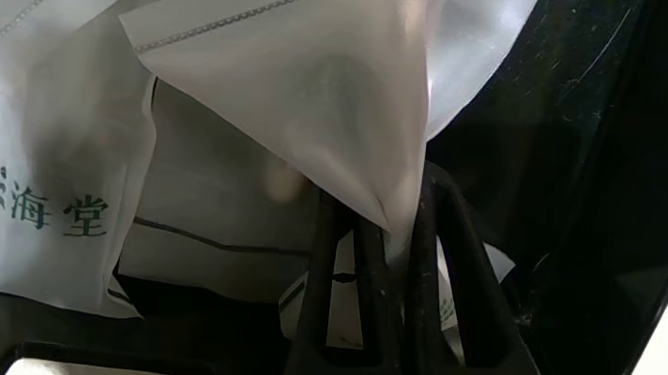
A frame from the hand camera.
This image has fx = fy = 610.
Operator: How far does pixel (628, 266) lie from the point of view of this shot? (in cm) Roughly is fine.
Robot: 12
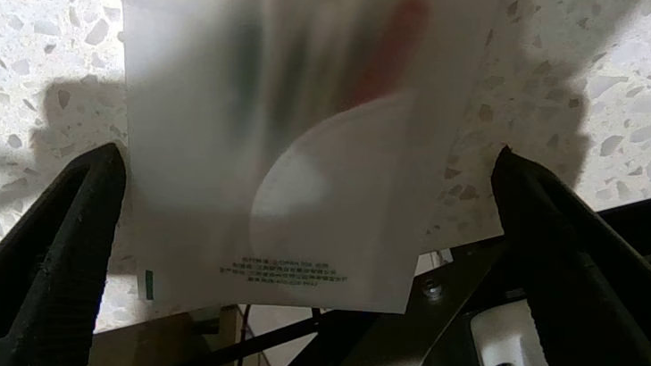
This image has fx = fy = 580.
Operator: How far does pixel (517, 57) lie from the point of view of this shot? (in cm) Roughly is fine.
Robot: 12
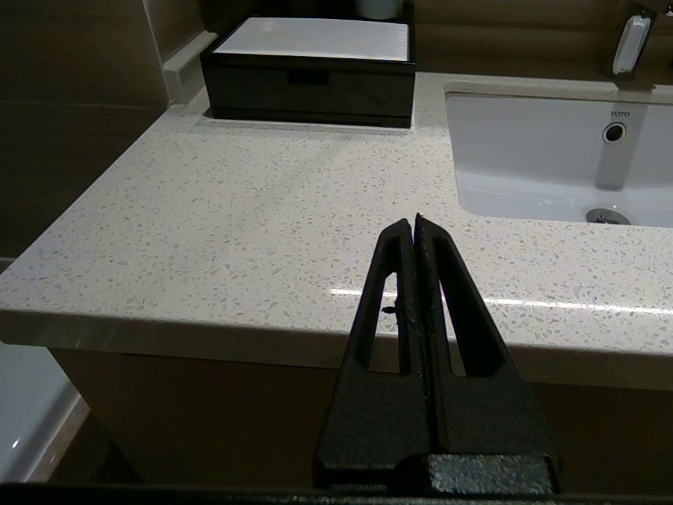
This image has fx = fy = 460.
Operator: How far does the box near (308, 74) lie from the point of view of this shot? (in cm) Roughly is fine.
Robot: 45
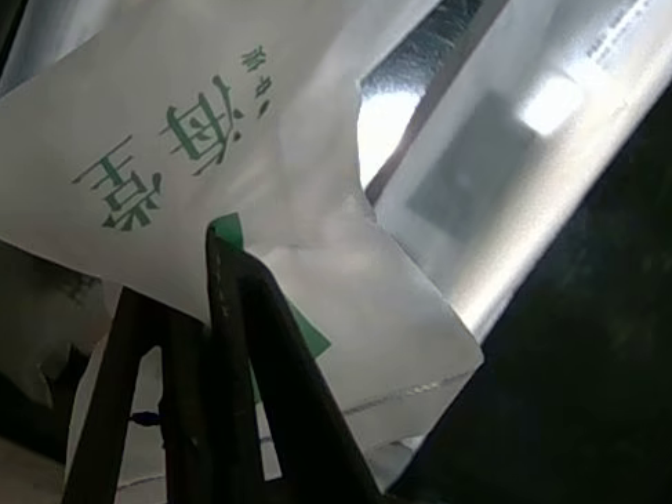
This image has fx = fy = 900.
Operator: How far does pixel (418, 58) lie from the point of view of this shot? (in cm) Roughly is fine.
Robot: 20
